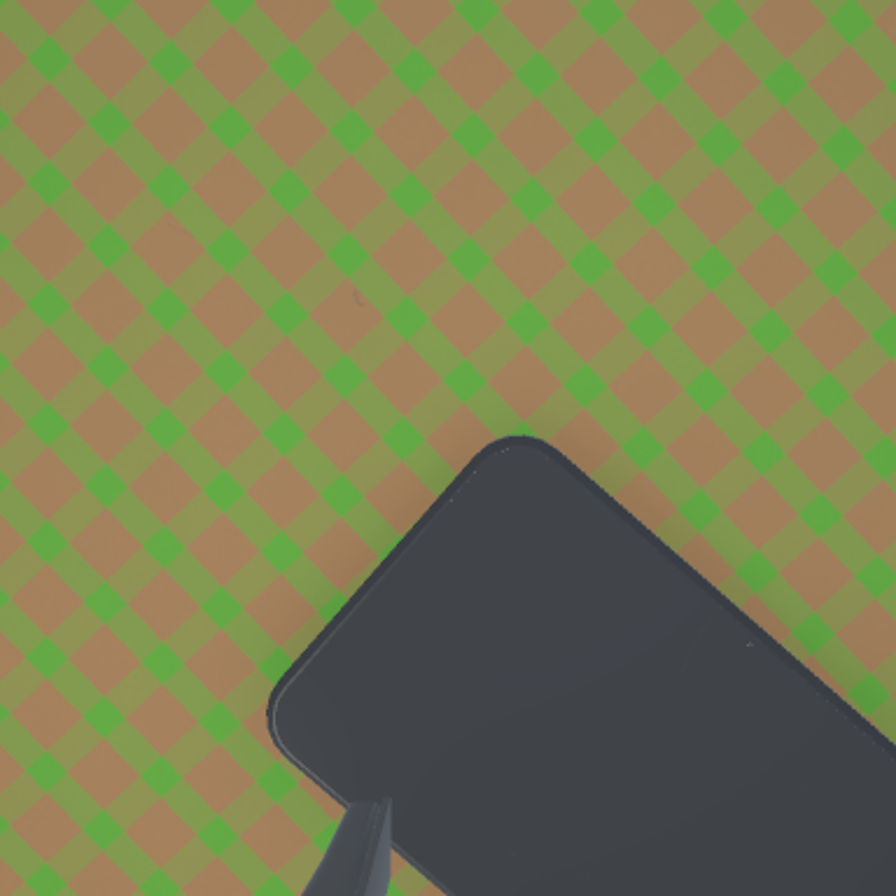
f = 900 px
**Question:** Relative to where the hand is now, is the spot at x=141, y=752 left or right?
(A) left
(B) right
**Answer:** (A) left

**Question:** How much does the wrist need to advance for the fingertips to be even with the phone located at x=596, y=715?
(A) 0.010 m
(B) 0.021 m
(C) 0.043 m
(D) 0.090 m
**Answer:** (C) 0.043 m

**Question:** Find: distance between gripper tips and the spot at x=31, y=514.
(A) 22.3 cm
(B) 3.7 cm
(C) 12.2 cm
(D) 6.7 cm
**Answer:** (C) 12.2 cm

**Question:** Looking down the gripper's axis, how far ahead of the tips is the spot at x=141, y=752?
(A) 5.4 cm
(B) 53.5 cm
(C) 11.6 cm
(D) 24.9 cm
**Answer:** (A) 5.4 cm

